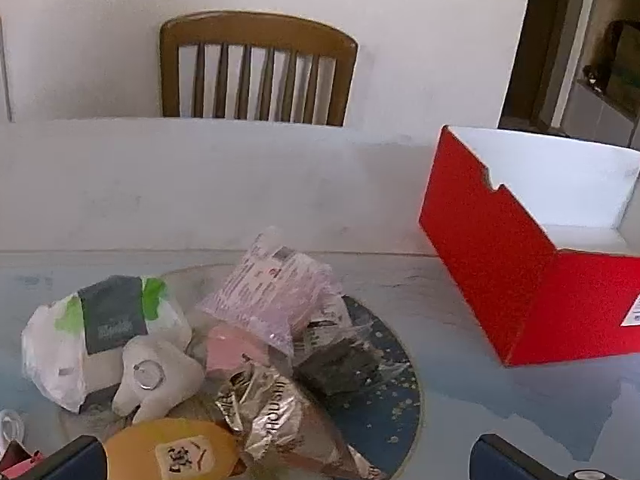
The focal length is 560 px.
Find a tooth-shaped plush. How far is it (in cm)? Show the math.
Location: (163, 376)
Opposite edges: (123, 375), (196, 390)
Apparent size = √((196 − 123)² + (390 − 375)²) = 75 px
Real size ≈ 4.8 cm
Depth = focal length × real size / apparent size = 560 × 4.8 / 75 = 35.8 cm
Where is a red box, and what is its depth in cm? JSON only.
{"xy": [607, 278], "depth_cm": 36.2}
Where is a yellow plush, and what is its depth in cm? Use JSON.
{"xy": [163, 465], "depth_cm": 27.3}
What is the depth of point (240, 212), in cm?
55.2
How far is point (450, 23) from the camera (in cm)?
124.9
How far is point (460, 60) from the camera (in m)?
1.315
